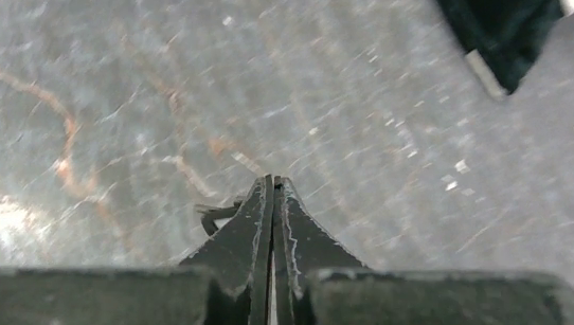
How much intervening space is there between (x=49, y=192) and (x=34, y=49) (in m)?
0.091

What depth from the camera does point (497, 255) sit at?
1.215 feet

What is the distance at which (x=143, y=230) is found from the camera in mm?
259

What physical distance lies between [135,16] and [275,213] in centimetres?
24.9

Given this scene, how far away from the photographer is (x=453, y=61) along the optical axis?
0.442 meters

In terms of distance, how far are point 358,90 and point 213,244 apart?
30.0 cm

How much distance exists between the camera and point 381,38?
40.9 centimetres

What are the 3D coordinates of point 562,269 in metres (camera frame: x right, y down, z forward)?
(0.235, 0.091, 0.397)

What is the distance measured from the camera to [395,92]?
390 mm

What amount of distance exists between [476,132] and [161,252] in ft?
0.980

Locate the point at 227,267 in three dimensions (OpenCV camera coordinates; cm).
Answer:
(-1.0, 1.8, 7.8)

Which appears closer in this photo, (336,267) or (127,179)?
(336,267)

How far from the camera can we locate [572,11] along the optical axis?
463mm

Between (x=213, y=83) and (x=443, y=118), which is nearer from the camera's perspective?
(x=213, y=83)

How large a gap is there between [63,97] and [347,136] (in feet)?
0.650

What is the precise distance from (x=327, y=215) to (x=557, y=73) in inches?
14.68

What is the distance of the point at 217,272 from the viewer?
7.5 cm

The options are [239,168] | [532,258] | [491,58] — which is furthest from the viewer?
[491,58]

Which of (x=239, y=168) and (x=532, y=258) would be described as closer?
(x=239, y=168)

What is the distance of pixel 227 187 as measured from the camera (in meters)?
0.290

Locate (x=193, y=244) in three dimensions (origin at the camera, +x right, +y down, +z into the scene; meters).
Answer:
(-0.055, 0.047, 0.268)

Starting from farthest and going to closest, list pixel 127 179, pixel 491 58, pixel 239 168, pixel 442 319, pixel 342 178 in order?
pixel 491 58
pixel 342 178
pixel 239 168
pixel 127 179
pixel 442 319

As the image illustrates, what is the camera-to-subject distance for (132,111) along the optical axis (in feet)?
0.924
